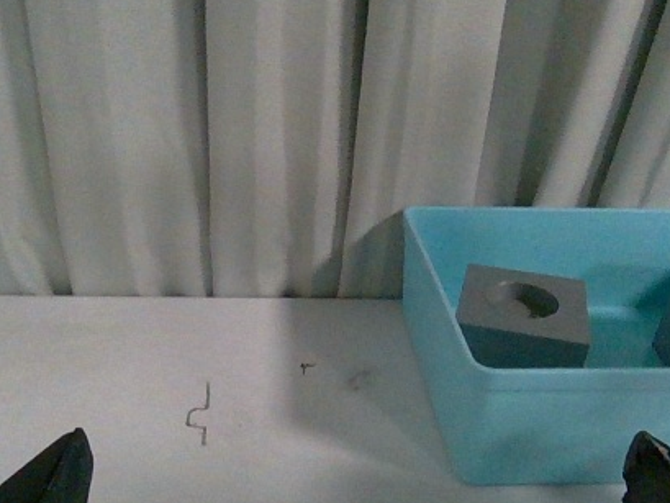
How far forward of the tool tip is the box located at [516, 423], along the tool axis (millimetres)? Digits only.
226
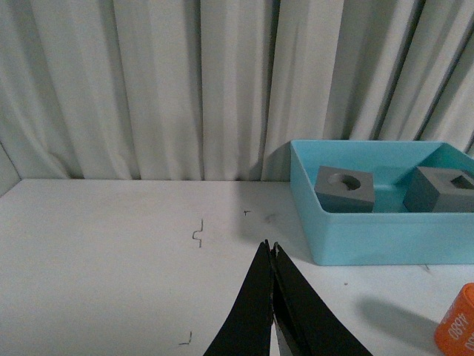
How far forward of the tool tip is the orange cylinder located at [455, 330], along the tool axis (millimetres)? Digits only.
111
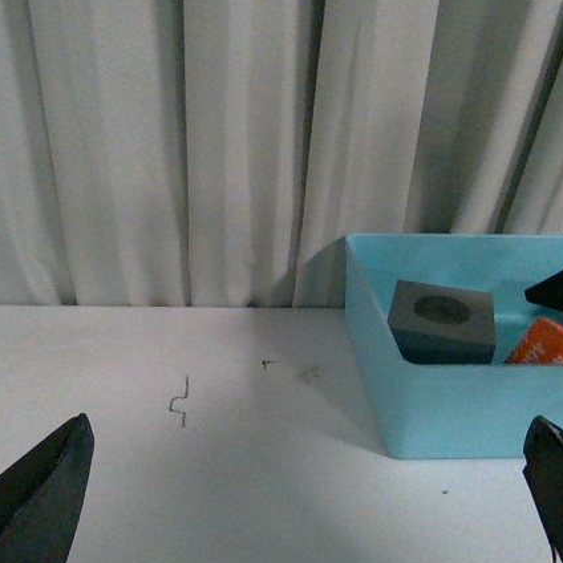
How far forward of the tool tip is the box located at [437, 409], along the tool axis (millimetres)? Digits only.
226
